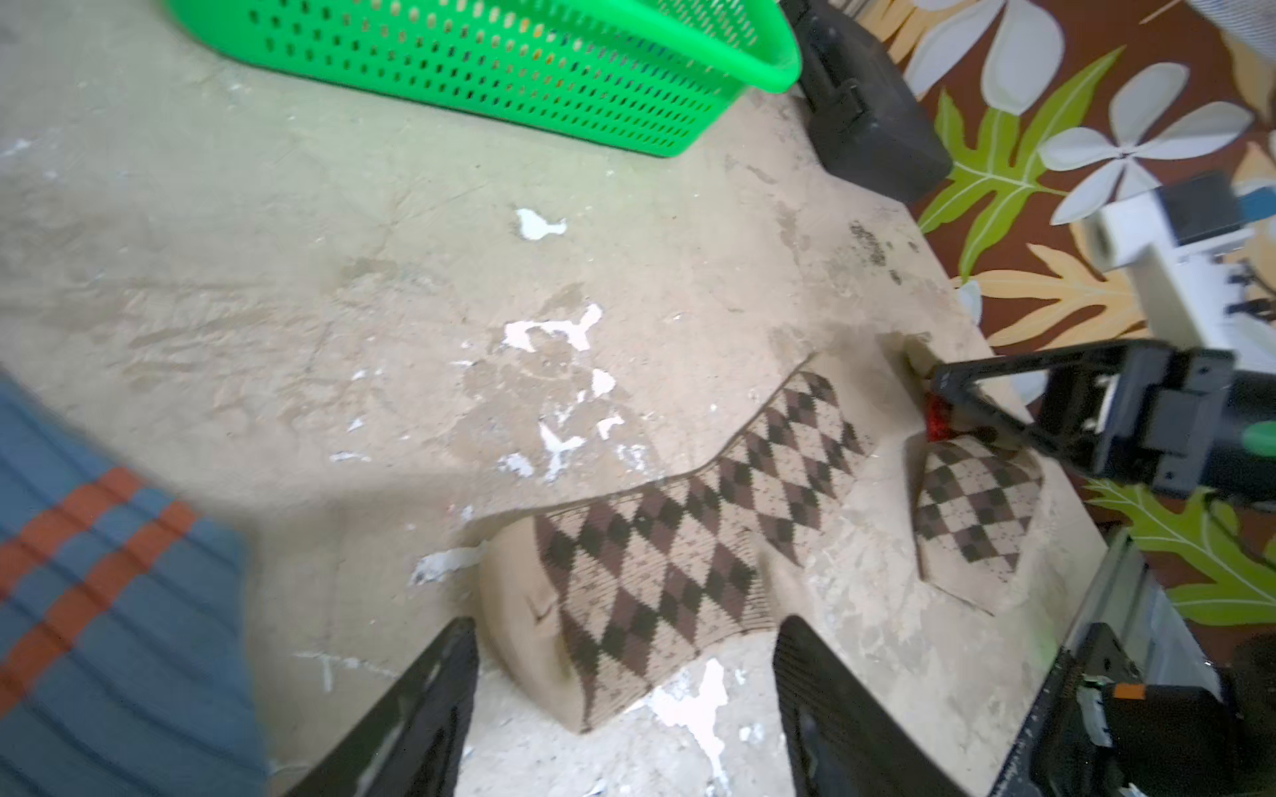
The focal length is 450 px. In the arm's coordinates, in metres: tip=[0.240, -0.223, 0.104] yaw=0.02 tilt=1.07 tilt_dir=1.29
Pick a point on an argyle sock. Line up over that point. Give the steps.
Argyle sock: at (635, 576)
Spot straight below the gripper: (521, 653)
Offset right in the image ≈ 0.051 m
Offset up in the image ≈ 0.029 m
Image right, in the arm's axes = (cos(yaw), sin(yaw)) = (cos(0.02), sin(0.02)) = (1.000, 0.020)
Image up, in the arm's axes = (-sin(yaw), cos(yaw)) = (-0.020, 1.000)
Move = offset right × image right + offset up × image up = 0.051 × (1.000, 0.020) + 0.029 × (-0.020, 1.000) = (0.050, 0.030) m
Goal = tip + move = (0.240, -0.223) + (0.050, 0.030) = (0.290, -0.193) m
Length of the move = √(0.050² + 0.030²) = 0.058 m
Lined up to begin with (within 0.02 m)? 0.058 ≥ 0.02, so no
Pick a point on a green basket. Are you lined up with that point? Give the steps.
Green basket: at (622, 73)
Spot straight below the gripper: (521, 653)
Offset right in the image ≈ 0.010 m
Offset up in the image ≈ 0.276 m
Image right, in the arm's axes = (cos(yaw), sin(yaw)) = (cos(0.02), sin(0.02)) = (1.000, 0.020)
Image up, in the arm's axes = (-sin(yaw), cos(yaw)) = (-0.020, 1.000)
Move = offset right × image right + offset up × image up = 0.010 × (1.000, 0.020) + 0.276 × (-0.020, 1.000) = (0.004, 0.276) m
Goal = tip + move = (0.240, -0.223) + (0.004, 0.276) = (0.244, 0.053) m
Length of the move = √(0.004² + 0.276²) = 0.276 m
Lined up (within 0.02 m)? 0.276 ≥ 0.02, so no
